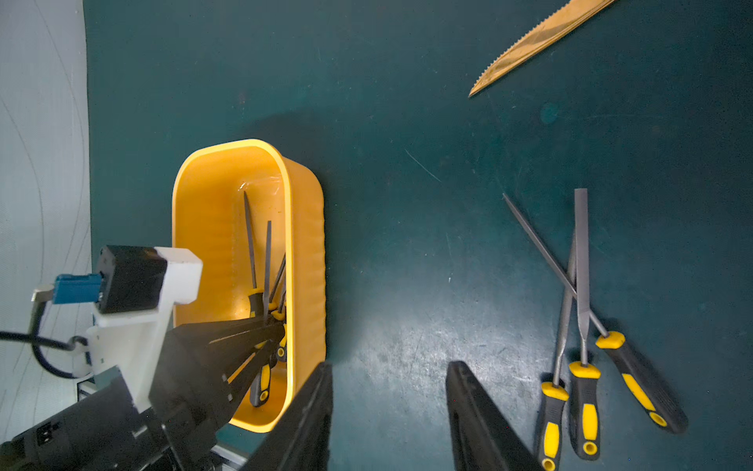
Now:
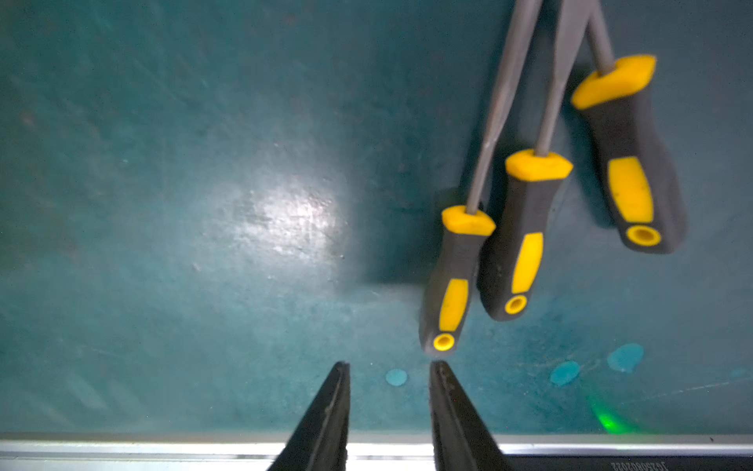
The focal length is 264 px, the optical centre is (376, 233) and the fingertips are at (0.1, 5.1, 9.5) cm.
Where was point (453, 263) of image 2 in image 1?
[548, 412]
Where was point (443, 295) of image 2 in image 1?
[545, 431]
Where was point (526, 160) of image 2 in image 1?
[577, 367]
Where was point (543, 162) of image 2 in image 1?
[584, 368]
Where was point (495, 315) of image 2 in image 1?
[578, 453]
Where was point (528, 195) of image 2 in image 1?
[580, 384]
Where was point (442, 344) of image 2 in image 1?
[547, 466]
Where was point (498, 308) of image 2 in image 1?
[579, 448]
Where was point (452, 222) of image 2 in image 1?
[545, 389]
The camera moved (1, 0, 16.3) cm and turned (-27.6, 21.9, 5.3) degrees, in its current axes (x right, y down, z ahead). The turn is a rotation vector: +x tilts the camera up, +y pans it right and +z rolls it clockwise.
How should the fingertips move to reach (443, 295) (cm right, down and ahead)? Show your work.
In image 1: (545, 431)
Lens distortion: small
With the camera's turn undone = (545, 431) rotated by (27.6, -21.9, -5.3) degrees = (416, 255)
Shift in y = 255 - 295 = -40 px
Pixels from centre = 255 - 233 = 22 px
Depth = (focal length × move down - pixels from centre × move ahead) / shift = (264 × 0 - 22 × 16.3) / (-40) = (0 - 358.6) / (-40) = -358.6 / (-40) = 9.0 cm
Right of the camera = (x - centre x) × depth / focal length = (443 - 376) × 9.0 / 264 = 2.3 cm
Down from the camera = (y - centre y) × depth / focal length = (295 - 233) × 9.0 / 264 = 2.1 cm
From the fingertips = (right, down, depth) - fingertips = (2.3, 2.1, 9.0) - (0.1, 5.1, 9.5) = (2.2, -3.0, -0.5) cm
Between the fingers? no
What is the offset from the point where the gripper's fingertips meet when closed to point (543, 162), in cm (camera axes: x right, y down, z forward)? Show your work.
In image 1: (584, 368)
Lens distortion: small
With the camera's turn undone = (584, 368) rotated by (27.6, -21.9, -5.3) degrees = (446, 209)
Shift in x = 446 - 543 = -97 px
Pixels from centre = 446 - 376 = 70 px
Depth = (focal length × move right - pixels from centre × move ahead) / shift = (264 × 1 - 70 × 16.3) / (-97) = (264 - 1141) / (-97) = -877 / (-97) = 9.0 cm
Right of the camera = (x - centre x) × depth / focal length = (543 - 376) × 9.0 / 264 = 5.7 cm
Down from the camera = (y - centre y) × depth / focal length = (162 - 233) × 9.0 / 264 = -2.4 cm
From the fingertips = (right, down, depth) - fingertips = (5.7, -2.4, 9.0) - (0.1, 5.1, 9.5) = (5.6, -7.5, -0.5) cm
Between the fingers? no
